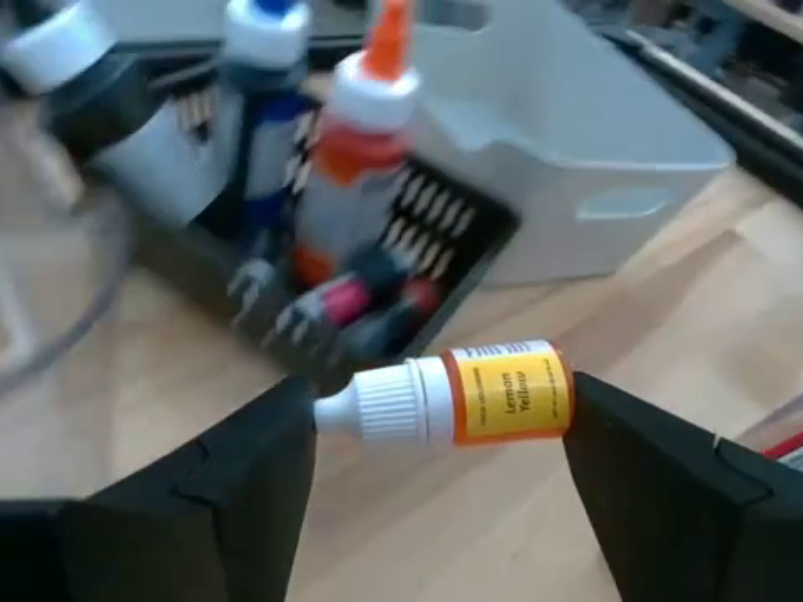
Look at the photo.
To center the yellow food-colouring tube at 464,398 on the gripper's axis, what sideways and vertical motion is required? (Unit: cm)
right by 0.3, up by 0.7

